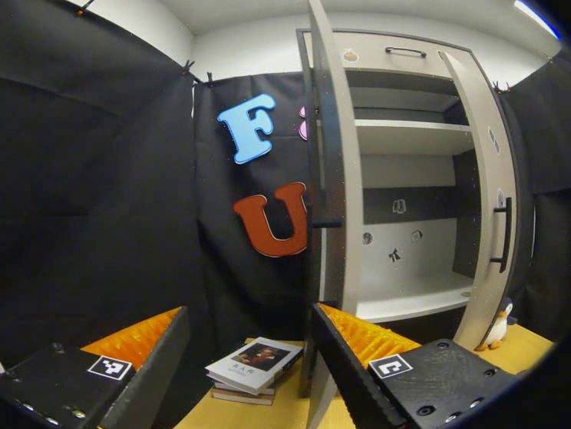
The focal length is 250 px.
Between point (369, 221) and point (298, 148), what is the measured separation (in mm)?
475

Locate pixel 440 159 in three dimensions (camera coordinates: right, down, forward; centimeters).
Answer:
(50.8, -18.8, 66.7)

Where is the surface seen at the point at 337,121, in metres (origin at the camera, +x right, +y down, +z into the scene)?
(0.052, -0.100, 0.219)

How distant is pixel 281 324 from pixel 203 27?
2338 millimetres

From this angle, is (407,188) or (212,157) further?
(212,157)

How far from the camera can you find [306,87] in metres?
0.438

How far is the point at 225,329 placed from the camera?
1067 millimetres

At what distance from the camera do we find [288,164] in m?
0.994

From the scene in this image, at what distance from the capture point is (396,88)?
502 millimetres

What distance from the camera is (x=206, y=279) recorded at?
1043 millimetres

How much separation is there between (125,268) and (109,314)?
180mm

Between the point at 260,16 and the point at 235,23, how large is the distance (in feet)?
0.700

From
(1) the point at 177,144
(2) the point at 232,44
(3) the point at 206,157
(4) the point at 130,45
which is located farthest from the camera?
(2) the point at 232,44

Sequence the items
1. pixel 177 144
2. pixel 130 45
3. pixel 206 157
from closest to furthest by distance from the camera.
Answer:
pixel 130 45, pixel 177 144, pixel 206 157

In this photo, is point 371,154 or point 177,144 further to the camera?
point 177,144

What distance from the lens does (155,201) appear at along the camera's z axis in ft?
2.530

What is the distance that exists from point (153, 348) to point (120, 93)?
82.7 centimetres

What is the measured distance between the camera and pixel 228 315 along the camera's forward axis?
106.0 centimetres

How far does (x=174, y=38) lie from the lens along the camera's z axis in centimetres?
116.8

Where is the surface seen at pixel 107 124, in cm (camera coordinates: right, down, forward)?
(-51.6, -29.5, 54.3)

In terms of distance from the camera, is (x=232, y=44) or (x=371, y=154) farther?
(x=232, y=44)

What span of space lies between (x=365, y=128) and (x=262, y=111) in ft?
2.200

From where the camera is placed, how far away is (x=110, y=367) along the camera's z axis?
0.059 meters
